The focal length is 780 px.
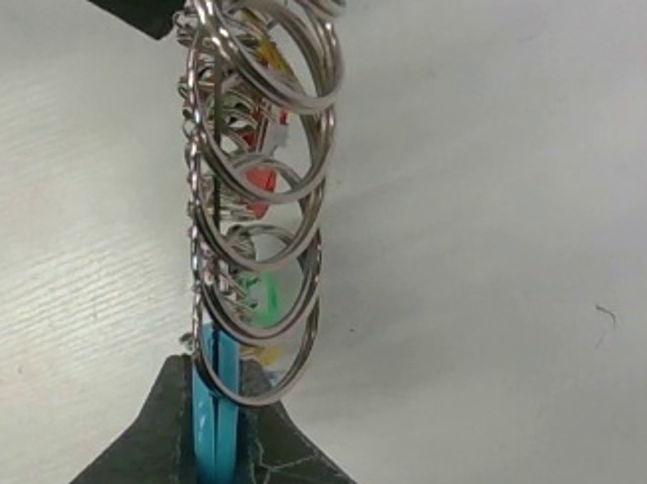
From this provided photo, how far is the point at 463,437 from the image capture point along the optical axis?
12.19 inches

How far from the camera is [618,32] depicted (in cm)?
35.1

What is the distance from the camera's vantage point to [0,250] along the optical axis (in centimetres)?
33.2

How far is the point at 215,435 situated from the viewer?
0.101 meters

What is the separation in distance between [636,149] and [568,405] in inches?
4.33

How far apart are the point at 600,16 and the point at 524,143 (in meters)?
0.066

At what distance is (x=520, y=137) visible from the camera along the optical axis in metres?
0.340

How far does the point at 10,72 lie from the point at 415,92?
0.186 metres

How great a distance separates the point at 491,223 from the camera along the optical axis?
1.086ft

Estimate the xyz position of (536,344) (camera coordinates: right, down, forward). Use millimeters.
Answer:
(84, 41, 318)

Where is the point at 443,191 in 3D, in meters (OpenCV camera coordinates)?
(0.049, -0.021, 0.335)

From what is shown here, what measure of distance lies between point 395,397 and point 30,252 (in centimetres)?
16.9

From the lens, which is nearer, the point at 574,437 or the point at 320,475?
the point at 320,475

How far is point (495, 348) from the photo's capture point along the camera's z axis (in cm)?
31.8

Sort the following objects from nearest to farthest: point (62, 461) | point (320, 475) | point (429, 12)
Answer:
point (320, 475) → point (62, 461) → point (429, 12)

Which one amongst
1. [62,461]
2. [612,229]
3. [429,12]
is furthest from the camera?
[429,12]

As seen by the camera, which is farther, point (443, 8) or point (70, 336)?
point (443, 8)

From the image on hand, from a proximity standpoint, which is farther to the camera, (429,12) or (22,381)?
(429,12)

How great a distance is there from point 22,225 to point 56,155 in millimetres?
35

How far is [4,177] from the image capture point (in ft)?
1.115

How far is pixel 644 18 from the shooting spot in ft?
1.156

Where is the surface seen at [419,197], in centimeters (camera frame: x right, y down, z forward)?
(3.9, -1.8, 33.4)

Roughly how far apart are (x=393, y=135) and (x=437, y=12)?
0.060 meters
